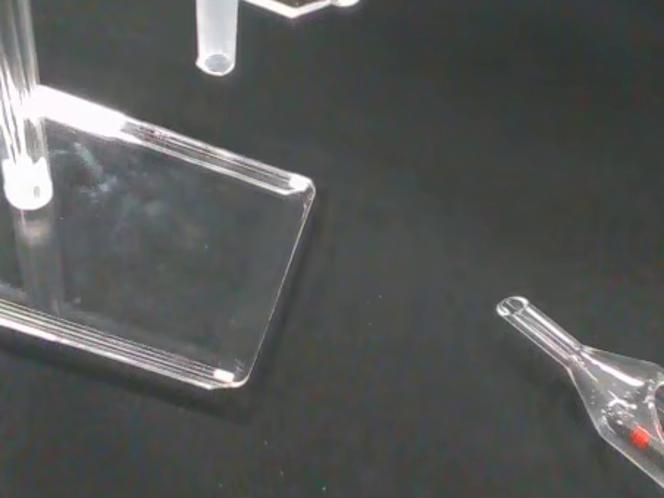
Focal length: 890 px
The camera sees the surface at column 118, row 412 at a depth of 31.8 cm.
Seen from the camera, the surface at column 394, row 72 lies at a depth of 42.0 cm.
The surface at column 403, row 55 lies at roughly 42.7 cm from the camera.
Measured in 3D, the distance from the surface at column 354, row 96 to the surface at column 394, row 72 is 2.6 cm.
Seen from the camera, of the surface at column 354, row 96 and the surface at column 231, row 269 the further one is the surface at column 354, row 96.
The estimated depth of the surface at column 495, row 165 from the camera is 40.5 cm.
The surface at column 362, row 168 lies at roughly 38.9 cm from the camera.
